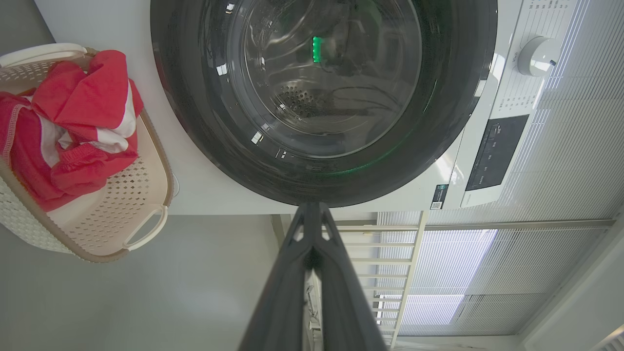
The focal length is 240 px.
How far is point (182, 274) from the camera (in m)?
0.76
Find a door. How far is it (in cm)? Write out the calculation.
Location: (195, 122)
Endpoints: (174, 103), (475, 103)
Span in the image = 475 − 174 = 301 px
Actual span ≈ 47.5 cm
Distance = focal length × actual span ÷ span in the image = 240 × 47.5 ÷ 301 = 37.9 cm
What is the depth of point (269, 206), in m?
0.56
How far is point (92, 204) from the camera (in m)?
0.46
